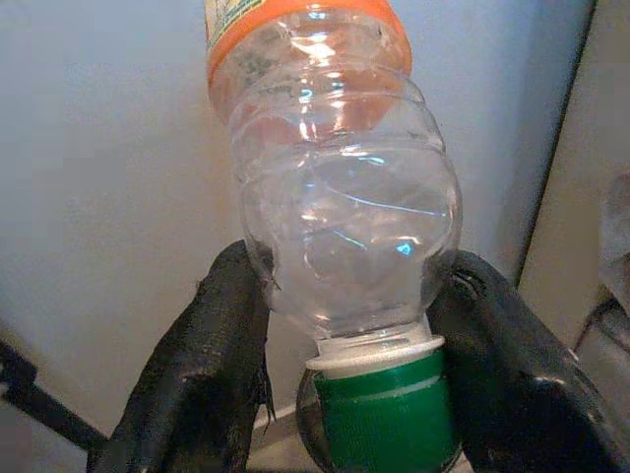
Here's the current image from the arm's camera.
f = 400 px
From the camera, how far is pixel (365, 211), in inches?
Somewhere near 3.1 inches.
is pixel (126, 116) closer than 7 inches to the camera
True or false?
false
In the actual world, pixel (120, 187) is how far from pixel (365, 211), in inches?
Close to 17.3 inches.
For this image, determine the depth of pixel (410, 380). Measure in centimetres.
Pixel (410, 380) sits about 7.1 centimetres away.
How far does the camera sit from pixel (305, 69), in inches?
About 3.8 inches.
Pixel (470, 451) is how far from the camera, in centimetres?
Around 7.1 centimetres.
